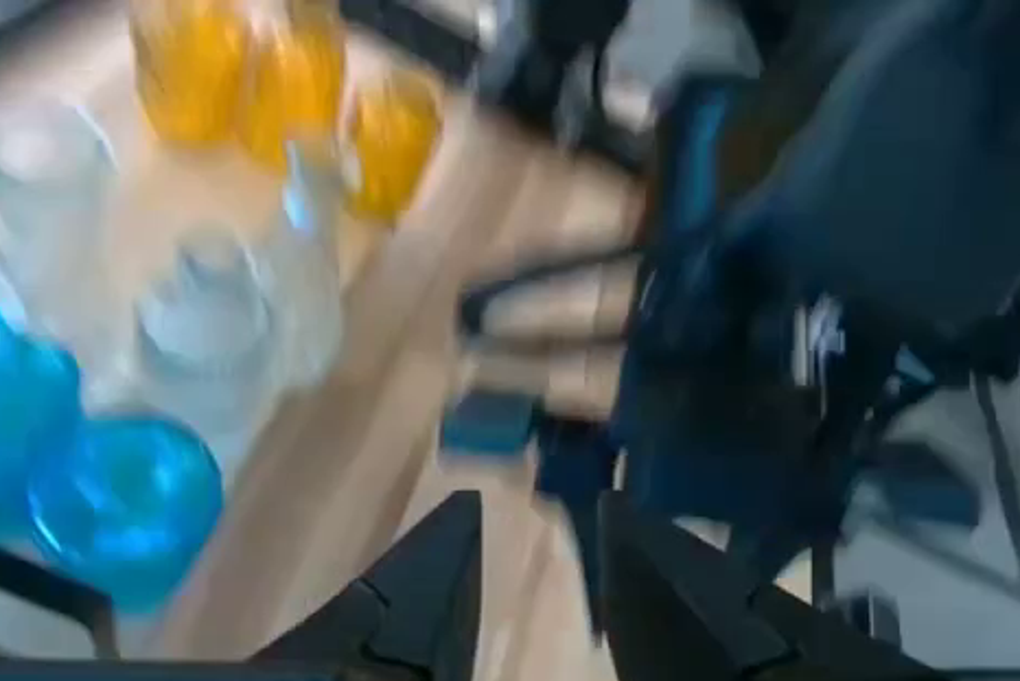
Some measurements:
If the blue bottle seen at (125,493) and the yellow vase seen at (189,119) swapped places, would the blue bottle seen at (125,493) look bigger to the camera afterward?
no
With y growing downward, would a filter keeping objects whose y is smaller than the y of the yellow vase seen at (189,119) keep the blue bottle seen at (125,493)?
no
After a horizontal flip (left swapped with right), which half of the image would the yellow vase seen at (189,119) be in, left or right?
right
